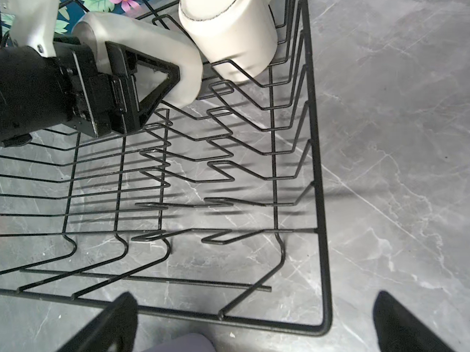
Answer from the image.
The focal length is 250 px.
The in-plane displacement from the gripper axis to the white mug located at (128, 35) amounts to 10.3 centimeters to the left and 8.7 centimeters up.
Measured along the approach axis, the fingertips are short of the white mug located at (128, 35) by 16.9 centimeters.
